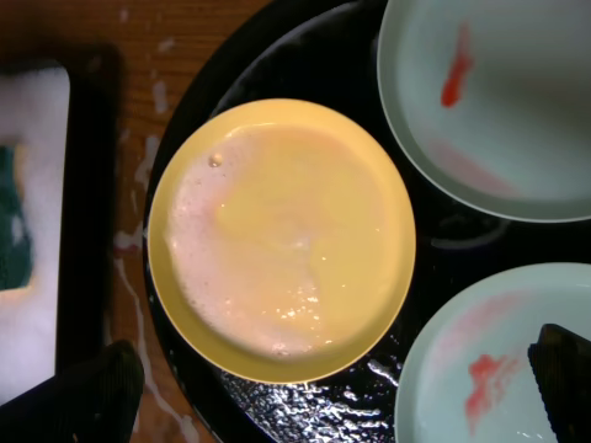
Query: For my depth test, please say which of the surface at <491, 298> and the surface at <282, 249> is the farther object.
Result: The surface at <282, 249>.
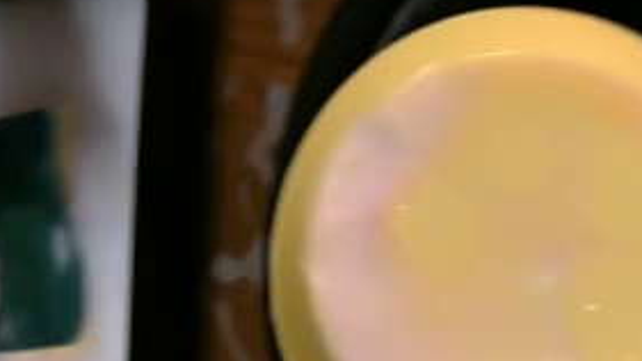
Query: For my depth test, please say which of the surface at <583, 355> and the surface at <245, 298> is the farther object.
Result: The surface at <245, 298>.
